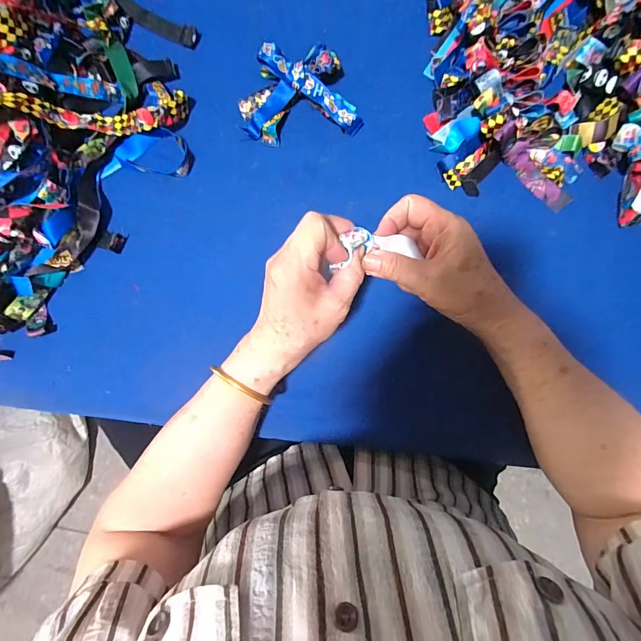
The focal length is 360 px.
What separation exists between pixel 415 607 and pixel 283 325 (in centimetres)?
19.7

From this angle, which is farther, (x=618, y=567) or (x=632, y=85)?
(x=632, y=85)

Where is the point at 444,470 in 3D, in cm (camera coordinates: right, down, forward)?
(13.9, 16.9, 40.7)

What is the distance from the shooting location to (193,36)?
1.365ft

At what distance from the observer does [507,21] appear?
38.4 centimetres

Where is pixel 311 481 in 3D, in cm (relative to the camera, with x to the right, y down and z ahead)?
(-0.9, 16.4, 37.0)

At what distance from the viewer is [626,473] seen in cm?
28.4

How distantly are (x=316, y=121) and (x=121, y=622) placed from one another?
46.0cm

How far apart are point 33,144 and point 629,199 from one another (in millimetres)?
616

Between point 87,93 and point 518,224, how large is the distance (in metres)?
0.50

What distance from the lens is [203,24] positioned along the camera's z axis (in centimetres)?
41.6

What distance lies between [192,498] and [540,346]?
0.32 meters

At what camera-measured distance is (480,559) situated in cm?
20.3

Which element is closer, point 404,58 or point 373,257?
point 373,257

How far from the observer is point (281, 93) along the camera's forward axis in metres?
0.40

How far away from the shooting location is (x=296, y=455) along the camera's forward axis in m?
0.41

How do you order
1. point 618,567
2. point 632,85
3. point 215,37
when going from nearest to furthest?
point 618,567
point 632,85
point 215,37

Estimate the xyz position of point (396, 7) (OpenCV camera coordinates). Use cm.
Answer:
(8.7, -36.2, 41.9)

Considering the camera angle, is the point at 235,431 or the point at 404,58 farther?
the point at 404,58

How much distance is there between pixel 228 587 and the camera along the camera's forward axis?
190 mm

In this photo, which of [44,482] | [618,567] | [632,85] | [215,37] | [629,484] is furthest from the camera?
[44,482]

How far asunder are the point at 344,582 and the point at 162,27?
0.56m

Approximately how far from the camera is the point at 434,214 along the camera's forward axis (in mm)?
296
